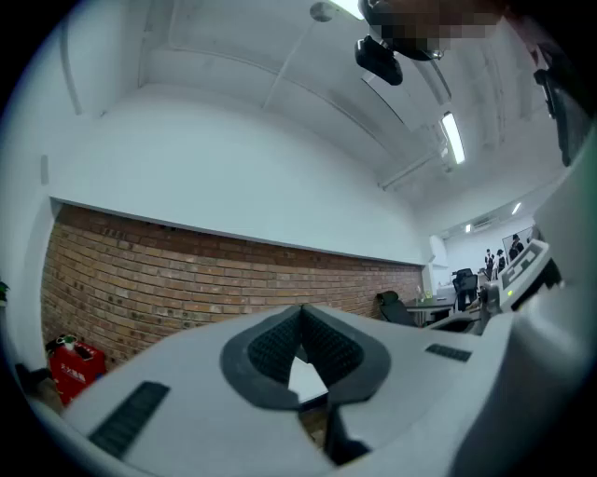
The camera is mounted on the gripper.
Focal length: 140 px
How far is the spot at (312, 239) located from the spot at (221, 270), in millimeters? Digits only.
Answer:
680
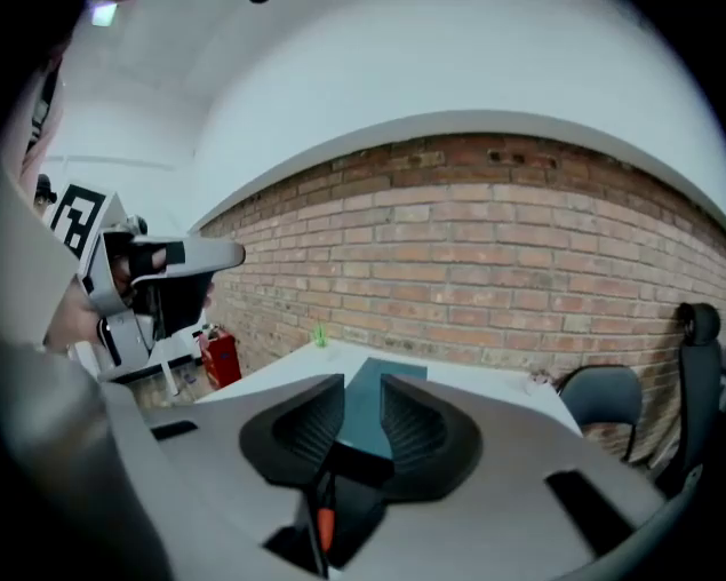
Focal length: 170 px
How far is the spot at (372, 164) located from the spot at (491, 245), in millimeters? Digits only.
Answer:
454
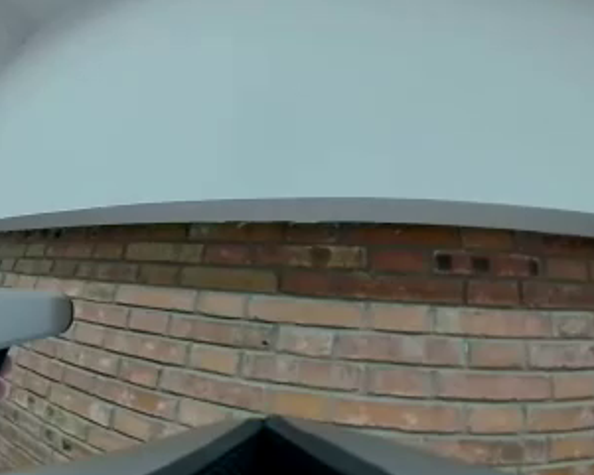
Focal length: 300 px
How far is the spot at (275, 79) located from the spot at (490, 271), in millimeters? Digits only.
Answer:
600
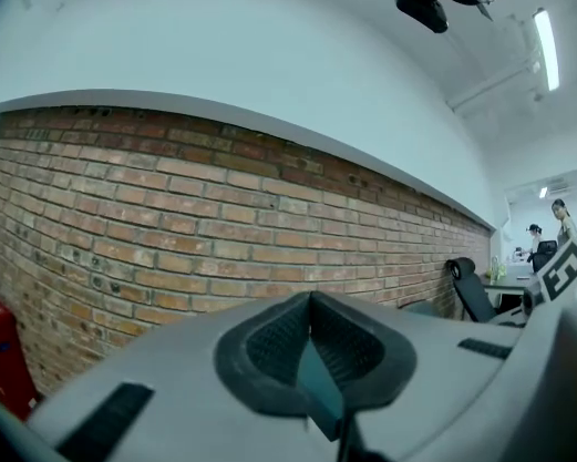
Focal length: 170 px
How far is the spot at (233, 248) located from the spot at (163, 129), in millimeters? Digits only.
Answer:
474
